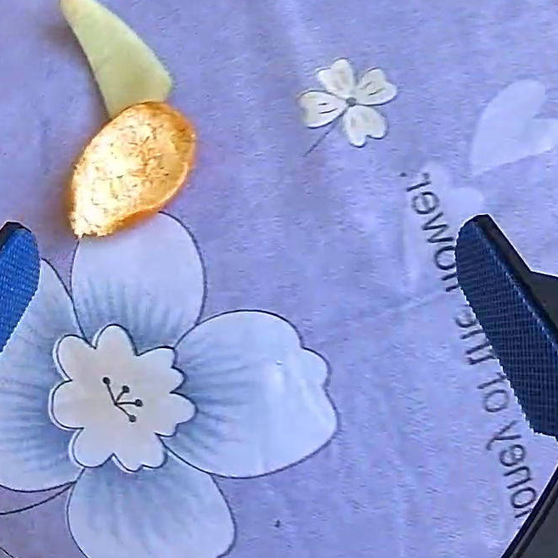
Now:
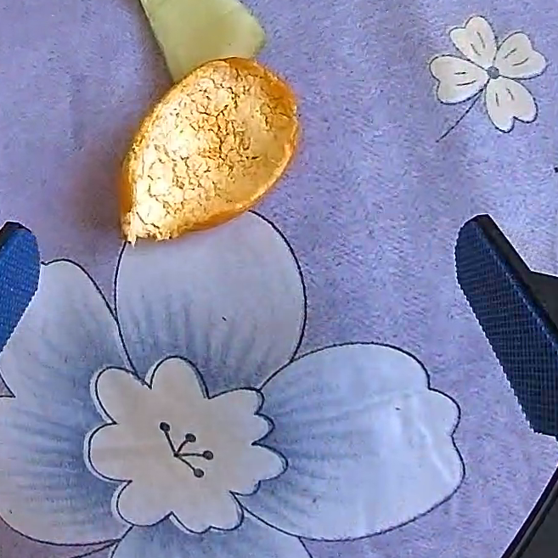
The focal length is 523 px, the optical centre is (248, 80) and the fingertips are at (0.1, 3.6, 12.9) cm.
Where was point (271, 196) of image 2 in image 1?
[178, 201]
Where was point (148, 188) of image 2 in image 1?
[91, 198]
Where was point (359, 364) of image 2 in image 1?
[247, 327]
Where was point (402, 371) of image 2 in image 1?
[280, 333]
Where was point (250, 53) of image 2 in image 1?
[162, 98]
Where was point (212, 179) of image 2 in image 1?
[139, 191]
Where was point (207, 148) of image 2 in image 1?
[135, 169]
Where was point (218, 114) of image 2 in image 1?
[142, 143]
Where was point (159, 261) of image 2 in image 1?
[101, 253]
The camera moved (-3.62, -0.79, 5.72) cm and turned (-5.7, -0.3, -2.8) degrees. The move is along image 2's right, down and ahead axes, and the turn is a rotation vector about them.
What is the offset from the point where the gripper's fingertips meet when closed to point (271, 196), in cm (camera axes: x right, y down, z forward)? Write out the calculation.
Same point in image 1: (178, 201)
Lens distortion: small
Without the rotation = (178, 201) rotated by (5.7, 0.3, 2.8) degrees = (178, 144)
Shift in x = 178 - 271 = -93 px
Pixels from centre = 178 - 248 = -70 px
Depth = (focal length * move right - pixels from centre * move ahead) / shift = (523 * (-3.62) - (-70) * 5.72) / (-93) = (-1893.26 - (-400.4)) / (-93) = -1492.86 / (-93) = 16.1 cm
Right of the camera = (x - centre x) * depth / focal length = (271 - 248) * 16.1 / 523 = 0.7 cm
Down from the camera = (y - centre y) * depth / focal length = (196 - 80) * 16.1 / 523 = 3.6 cm
From the fingertips = (right, down, depth) - fingertips = (0.7, 3.6, 16.1) - (0.1, 3.6, 12.9) = (0.6, 0.0, 3.2) cm
Between the fingers? no
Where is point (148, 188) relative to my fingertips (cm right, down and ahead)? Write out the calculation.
Same point in image 1: (91, 198)
Lens distortion: too large to triangulate
Estimated depth: about 14.4 cm
Right of the camera = (x - centre x) * depth / focal length = (148 - 248) * 14.4 / 523 = -2.8 cm
Down from the camera = (y - centre y) * depth / focal length = (188 - 80) * 14.4 / 523 = 3.0 cm
From the fingertips = (right, down, depth) - fingertips = (-2.8, 3.0, 14.4) - (0.1, 3.6, 12.9) = (-2.9, -0.6, 1.5) cm
Between the fingers? no
